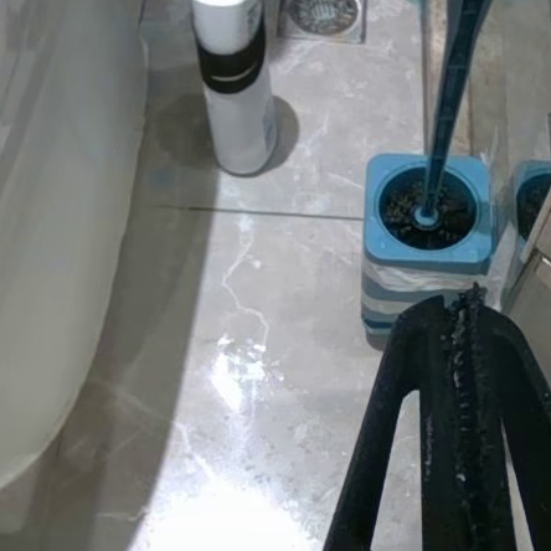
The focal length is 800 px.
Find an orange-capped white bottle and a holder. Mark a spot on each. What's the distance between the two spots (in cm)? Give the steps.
Orange-capped white bottle: pixel (231, 53), depth ≈ 68.0 cm
Holder: pixel (426, 238), depth ≈ 63.8 cm
Offset in the image plane ≈ 23.2 cm
Depth offset = 68.0 - 63.8 = 4.2 cm
Distance = √(offset in the image plane² + depth offset²) = √(23.2² + 4.2²) = 23.6 cm
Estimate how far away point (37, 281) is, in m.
0.60
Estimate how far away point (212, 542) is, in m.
0.70
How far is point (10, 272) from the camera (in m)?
0.55
